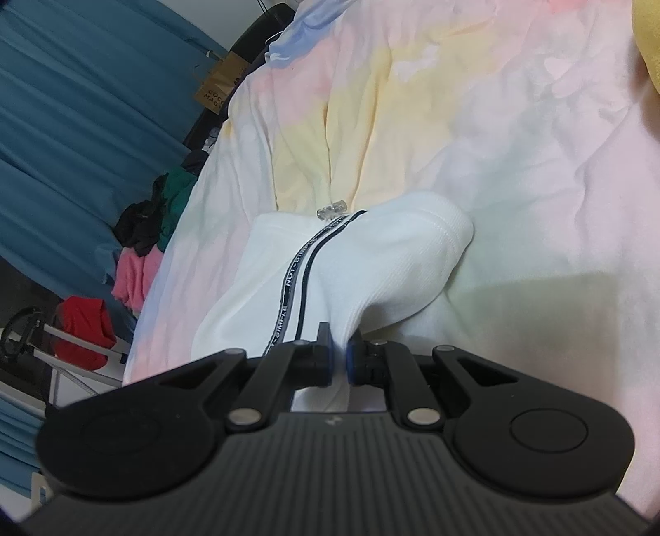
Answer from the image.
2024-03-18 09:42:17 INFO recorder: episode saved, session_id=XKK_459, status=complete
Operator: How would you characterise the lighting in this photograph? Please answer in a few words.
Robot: Soft, fairly even indoor lighting
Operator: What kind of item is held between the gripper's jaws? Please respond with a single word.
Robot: Clothing
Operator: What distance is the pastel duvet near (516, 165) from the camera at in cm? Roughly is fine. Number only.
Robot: 17
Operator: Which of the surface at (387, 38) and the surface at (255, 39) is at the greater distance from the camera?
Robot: surface at (255, 39)
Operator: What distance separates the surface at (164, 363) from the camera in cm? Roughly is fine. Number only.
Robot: 37
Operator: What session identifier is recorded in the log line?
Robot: XKK_459
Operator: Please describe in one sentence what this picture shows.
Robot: A black two-jawed gripper pinches a white fabric item with black striped trim on a bed covered in pastel, multicoloured bedding, with blue curtains and other clothes in the background.
